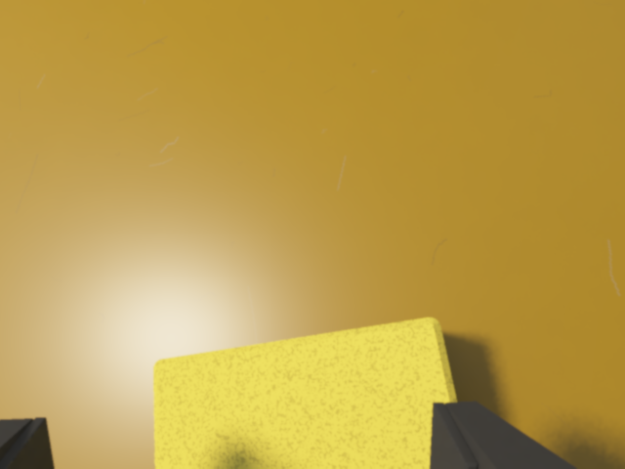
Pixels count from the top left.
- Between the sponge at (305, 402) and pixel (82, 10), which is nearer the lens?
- the sponge at (305, 402)
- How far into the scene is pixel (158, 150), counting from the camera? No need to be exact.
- about 213 mm
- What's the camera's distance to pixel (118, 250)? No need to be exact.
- about 202 mm
